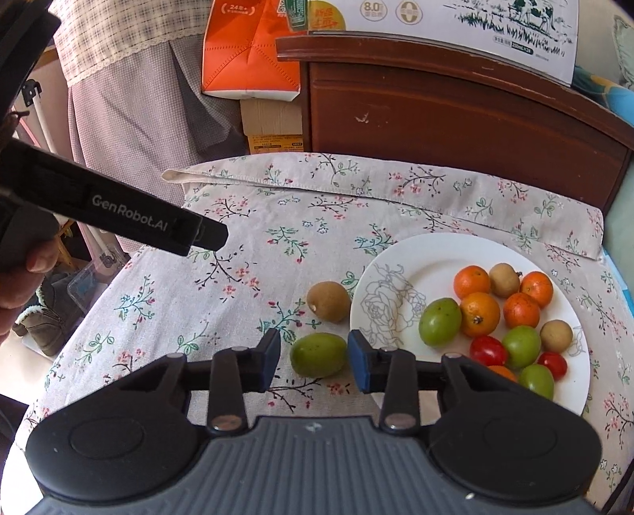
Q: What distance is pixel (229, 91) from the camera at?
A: Somewhere near 0.394 m.
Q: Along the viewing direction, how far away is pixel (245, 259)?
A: That's 0.256 m.
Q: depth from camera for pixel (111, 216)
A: It's 0.098 m away.
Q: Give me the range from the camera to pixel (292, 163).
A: Roughly 0.333 m.
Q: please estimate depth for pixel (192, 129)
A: 0.441 m or so.
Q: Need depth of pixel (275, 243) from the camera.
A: 0.266 m, roughly.
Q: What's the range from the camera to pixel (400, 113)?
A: Looks like 0.286 m.
